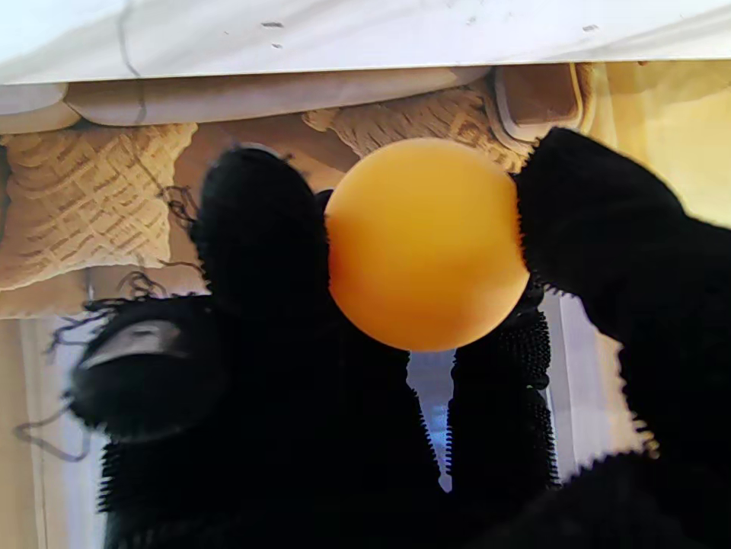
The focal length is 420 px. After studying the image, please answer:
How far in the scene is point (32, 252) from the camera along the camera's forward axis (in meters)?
0.508

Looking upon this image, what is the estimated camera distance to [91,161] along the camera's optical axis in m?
0.514

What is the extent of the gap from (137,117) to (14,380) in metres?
0.338

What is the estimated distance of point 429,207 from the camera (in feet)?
0.282

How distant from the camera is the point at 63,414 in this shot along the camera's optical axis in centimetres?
49.4

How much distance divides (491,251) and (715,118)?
0.611 m

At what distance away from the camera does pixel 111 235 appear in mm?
501

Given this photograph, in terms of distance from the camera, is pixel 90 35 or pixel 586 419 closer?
pixel 90 35

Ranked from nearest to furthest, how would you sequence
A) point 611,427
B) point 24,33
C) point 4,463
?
1. point 24,33
2. point 611,427
3. point 4,463

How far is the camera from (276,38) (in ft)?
1.121

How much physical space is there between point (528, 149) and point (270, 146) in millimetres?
307

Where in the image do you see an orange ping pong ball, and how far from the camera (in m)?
[426, 243], 0.085 m

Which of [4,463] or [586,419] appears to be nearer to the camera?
[586,419]

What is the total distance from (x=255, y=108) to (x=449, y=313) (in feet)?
1.544

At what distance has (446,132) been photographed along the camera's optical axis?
493mm

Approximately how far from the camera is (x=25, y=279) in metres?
0.505

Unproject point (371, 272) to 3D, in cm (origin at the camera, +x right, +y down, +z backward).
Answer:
(0.1, 0.0, -8.9)

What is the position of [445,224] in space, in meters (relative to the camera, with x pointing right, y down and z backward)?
(0.017, -0.010, -0.085)
